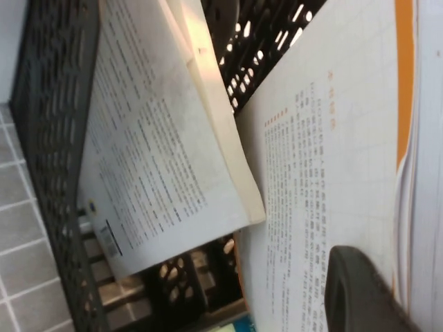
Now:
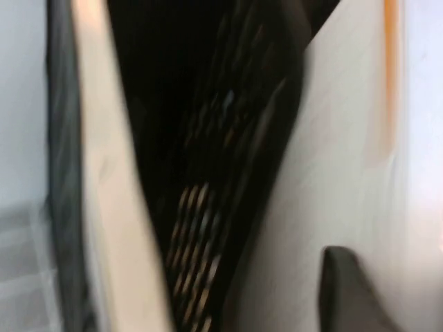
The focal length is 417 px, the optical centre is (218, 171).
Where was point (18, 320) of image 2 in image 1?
out of view
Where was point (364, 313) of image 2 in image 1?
on the gripper
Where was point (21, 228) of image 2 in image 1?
out of view
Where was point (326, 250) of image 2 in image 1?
on the gripper
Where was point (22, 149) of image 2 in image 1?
out of view
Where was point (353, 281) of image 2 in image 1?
on the gripper
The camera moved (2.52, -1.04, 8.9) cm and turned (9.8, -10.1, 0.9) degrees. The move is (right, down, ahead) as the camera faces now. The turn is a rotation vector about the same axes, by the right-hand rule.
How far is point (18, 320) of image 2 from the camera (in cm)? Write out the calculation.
Match in image 1: out of view, so can't triangulate
Depth by eye: about 36.0 cm
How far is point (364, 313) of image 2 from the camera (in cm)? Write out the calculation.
Match in image 1: it moves with the camera, so can't triangulate
Depth by eye: about 7.7 cm
